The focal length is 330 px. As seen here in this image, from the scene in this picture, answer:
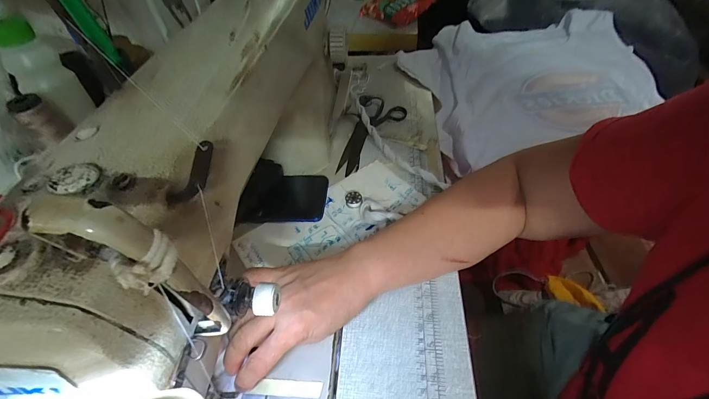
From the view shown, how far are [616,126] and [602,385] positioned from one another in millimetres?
206

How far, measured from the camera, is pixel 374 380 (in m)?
0.279

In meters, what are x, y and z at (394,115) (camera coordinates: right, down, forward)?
(0.064, -0.133, 0.528)

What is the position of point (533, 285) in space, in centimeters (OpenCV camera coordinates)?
(32.6, 15.5, 60.5)

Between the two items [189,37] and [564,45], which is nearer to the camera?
[189,37]

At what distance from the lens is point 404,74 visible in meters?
0.635

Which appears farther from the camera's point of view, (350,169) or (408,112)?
(408,112)

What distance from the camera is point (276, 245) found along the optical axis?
37.3cm

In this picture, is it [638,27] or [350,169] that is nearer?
[350,169]

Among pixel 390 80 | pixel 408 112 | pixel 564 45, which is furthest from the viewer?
pixel 564 45

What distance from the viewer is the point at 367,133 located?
1.633 feet

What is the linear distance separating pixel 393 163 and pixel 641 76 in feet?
1.919

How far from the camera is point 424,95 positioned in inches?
22.76

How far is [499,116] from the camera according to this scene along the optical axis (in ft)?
1.914

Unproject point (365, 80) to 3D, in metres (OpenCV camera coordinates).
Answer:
(0.020, -0.218, 0.614)

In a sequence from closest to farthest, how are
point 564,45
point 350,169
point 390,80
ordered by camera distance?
point 350,169
point 390,80
point 564,45

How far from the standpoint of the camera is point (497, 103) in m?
0.594

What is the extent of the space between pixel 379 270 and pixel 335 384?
0.334 feet

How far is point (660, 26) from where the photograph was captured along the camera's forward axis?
3.439 ft

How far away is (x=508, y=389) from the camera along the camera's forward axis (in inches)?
16.21

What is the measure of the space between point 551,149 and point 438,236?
0.491 ft

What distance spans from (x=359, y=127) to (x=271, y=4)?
0.234 metres

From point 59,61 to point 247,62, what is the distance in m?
0.376
